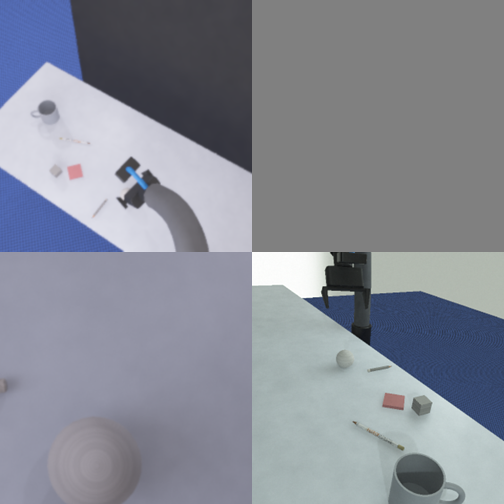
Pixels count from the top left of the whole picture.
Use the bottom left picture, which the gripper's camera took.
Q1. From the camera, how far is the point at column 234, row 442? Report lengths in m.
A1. Around 0.310 m.

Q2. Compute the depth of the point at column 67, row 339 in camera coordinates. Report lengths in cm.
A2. Around 30.9 cm.

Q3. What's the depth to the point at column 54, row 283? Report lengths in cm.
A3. Around 31.4 cm.

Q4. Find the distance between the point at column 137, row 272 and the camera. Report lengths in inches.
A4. Around 12.7 in.

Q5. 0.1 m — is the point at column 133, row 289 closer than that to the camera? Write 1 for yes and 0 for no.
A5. 0

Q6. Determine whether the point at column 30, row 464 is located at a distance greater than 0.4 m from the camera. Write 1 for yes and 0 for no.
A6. 0

